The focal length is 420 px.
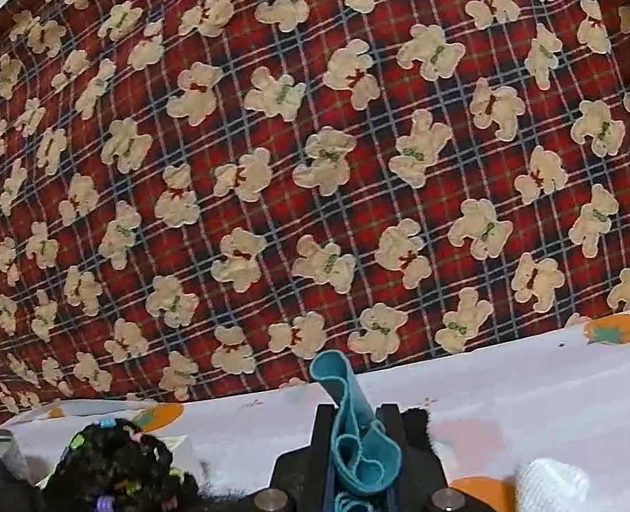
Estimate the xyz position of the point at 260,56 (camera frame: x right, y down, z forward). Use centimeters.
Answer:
(-6.7, -23.6, 45.5)

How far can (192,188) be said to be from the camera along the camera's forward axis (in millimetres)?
486

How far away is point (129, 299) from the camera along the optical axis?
0.522 m

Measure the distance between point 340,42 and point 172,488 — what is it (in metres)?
0.451

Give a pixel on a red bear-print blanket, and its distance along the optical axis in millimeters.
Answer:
(314, 144), 446 millimeters

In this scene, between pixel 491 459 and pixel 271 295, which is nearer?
pixel 491 459

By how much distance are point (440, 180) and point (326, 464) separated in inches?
16.17

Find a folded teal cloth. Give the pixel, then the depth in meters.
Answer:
(354, 453), 0.082 meters

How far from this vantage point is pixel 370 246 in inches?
18.65

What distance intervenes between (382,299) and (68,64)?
0.574 metres

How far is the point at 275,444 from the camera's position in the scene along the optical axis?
14.76 inches

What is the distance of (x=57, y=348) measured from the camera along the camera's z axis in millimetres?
562

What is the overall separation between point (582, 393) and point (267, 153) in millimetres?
403

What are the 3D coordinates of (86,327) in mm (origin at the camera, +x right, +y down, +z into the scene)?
(-334, 93, 541)

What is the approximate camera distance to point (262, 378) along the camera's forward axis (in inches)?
20.81

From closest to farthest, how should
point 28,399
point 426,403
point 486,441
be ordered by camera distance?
point 486,441 → point 426,403 → point 28,399

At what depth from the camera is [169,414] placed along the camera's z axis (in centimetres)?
52.2

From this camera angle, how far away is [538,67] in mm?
414
